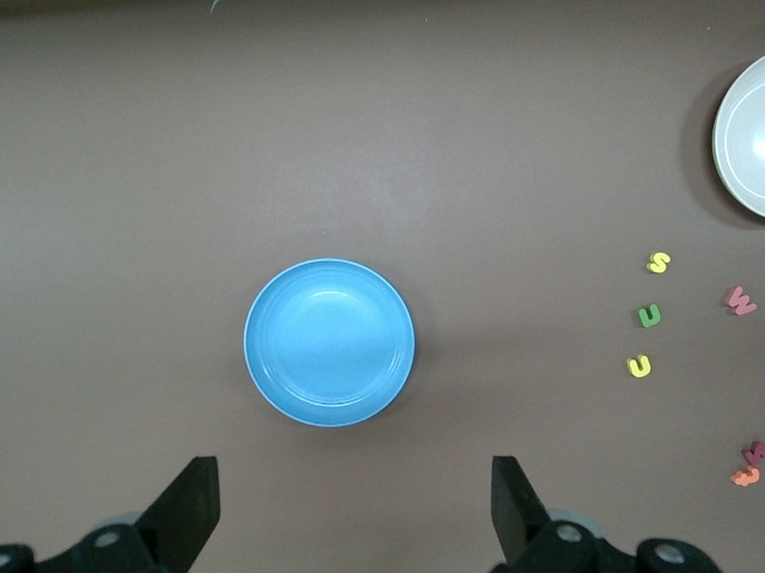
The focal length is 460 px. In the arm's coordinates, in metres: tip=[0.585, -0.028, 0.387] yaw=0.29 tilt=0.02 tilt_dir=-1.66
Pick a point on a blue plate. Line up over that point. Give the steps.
Blue plate: at (328, 327)
Spot straight below the gripper: (380, 310)
Error right in the picture ≈ -0.062 m
Error up in the picture ≈ -0.019 m
Picture right, in the arm's axes = (cos(yaw), sin(yaw)) = (cos(0.29), sin(0.29)) = (0.958, 0.286)
Picture up, in the arm's axes = (-sin(yaw), cos(yaw)) = (-0.286, 0.958)
Move = error right * picture right + error up * picture up = -0.062 * (0.958, 0.286) + (-0.019) * (-0.286, 0.958) = (-0.054, -0.036) m
New position = tip + move = (0.585, -0.028) + (-0.054, -0.036) = (0.531, -0.064) m
Distance to move = sqrt((-0.054)^2 + (-0.036)^2) = 0.065 m
Lined up already (within 0.02 m)? 0.065 >= 0.02, so no
